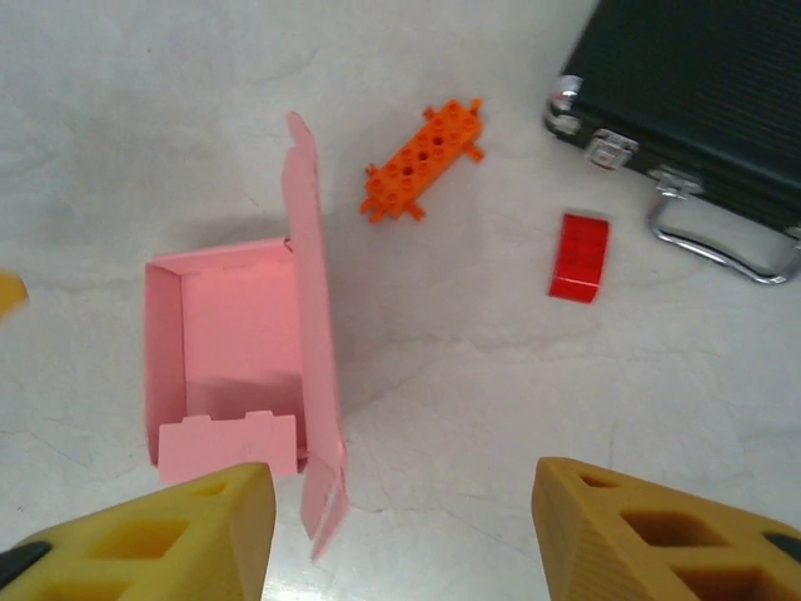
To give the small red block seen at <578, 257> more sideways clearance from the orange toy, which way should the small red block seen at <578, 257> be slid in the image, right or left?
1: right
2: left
1: right
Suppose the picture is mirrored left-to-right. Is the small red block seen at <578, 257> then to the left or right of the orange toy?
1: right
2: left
2: left
